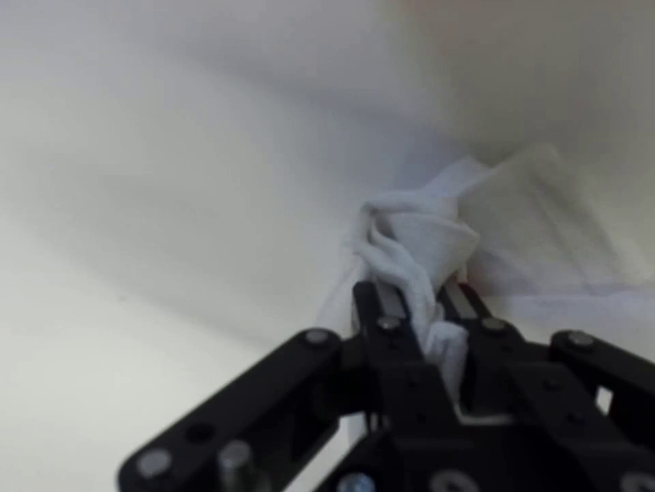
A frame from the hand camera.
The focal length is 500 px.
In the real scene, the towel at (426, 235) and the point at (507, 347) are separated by 5 cm, point to point.
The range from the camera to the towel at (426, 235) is 16 cm.
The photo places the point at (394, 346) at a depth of 12 cm.
